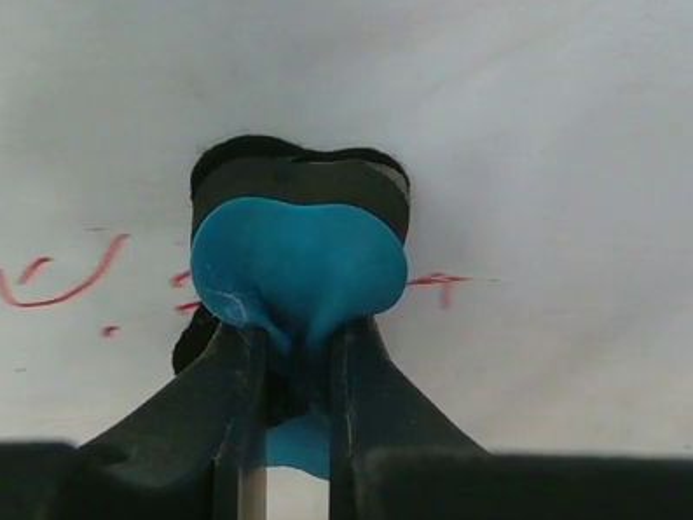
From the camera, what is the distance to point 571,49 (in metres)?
0.123

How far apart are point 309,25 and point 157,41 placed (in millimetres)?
24

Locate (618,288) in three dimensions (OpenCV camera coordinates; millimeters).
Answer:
(60, 6, 167)

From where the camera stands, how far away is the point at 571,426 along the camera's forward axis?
205 millimetres

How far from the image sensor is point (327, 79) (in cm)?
11.9

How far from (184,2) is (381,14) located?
0.099ft

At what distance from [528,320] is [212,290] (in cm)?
8.3

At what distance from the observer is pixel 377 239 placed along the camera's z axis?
11.3cm

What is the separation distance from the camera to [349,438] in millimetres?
83

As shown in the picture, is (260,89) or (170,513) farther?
(260,89)

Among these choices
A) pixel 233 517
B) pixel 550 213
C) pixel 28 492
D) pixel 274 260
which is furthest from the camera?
pixel 550 213

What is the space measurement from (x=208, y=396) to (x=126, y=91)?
54 mm

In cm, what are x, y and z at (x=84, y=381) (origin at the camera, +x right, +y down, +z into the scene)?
(-5.9, 2.7, 17.0)

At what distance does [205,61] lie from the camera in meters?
0.117

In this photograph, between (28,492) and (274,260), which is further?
(274,260)

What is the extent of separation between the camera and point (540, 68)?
4.91 inches

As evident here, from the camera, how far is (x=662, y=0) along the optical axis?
0.118 meters

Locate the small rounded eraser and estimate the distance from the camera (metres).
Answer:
(297, 259), 0.115 metres
